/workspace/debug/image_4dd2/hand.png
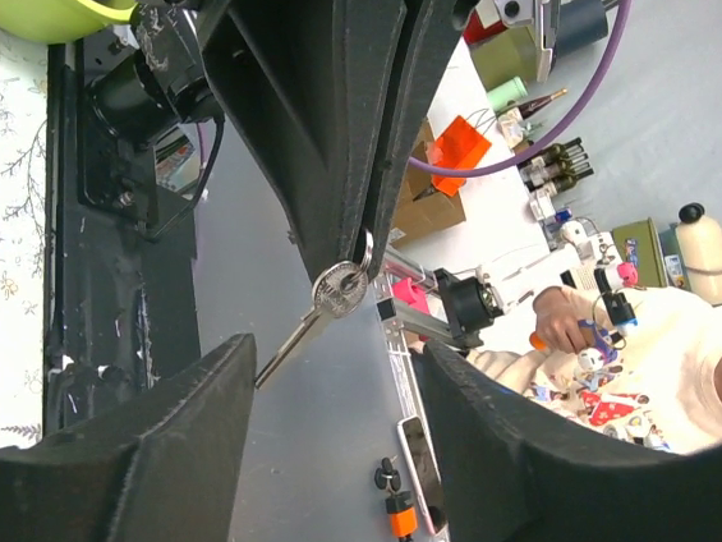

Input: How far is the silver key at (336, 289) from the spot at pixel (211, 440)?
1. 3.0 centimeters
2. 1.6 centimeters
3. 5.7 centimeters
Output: 3
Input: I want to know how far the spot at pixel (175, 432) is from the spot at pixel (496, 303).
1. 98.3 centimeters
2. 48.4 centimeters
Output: 1
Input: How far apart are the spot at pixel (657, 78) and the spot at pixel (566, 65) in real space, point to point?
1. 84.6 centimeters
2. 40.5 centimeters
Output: 2
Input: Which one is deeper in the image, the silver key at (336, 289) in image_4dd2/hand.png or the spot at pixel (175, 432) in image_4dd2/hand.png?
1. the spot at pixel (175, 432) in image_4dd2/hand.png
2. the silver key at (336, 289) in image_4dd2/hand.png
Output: 2
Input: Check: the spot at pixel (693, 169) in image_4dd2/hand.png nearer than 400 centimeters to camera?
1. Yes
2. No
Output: 1
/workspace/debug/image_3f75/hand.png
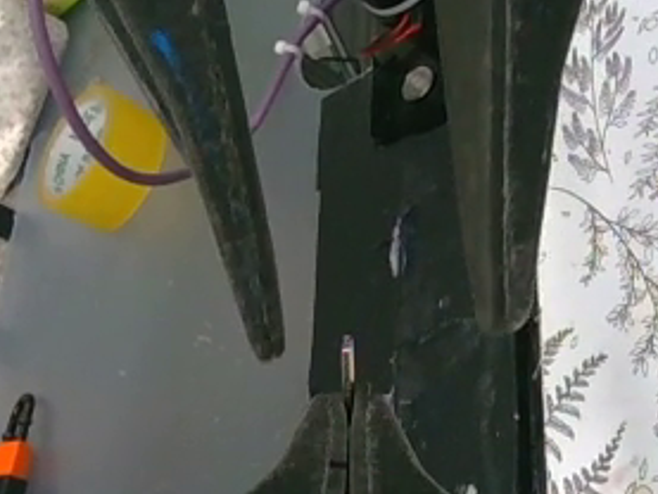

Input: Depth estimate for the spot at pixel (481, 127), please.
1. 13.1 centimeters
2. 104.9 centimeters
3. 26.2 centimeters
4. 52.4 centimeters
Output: 1
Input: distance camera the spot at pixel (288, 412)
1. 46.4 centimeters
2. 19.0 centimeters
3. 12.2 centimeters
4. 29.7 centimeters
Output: 1
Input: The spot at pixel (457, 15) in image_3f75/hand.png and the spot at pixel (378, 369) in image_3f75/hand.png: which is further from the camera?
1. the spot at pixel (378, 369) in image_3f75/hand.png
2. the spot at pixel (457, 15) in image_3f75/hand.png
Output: 1
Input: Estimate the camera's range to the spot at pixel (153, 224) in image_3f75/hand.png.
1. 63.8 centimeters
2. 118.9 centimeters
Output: 1
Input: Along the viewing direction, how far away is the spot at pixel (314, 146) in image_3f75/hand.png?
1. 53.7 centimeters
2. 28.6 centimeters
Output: 1
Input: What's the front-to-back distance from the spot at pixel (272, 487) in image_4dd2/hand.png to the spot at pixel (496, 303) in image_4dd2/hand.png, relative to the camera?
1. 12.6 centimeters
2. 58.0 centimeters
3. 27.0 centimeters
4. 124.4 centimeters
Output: 2
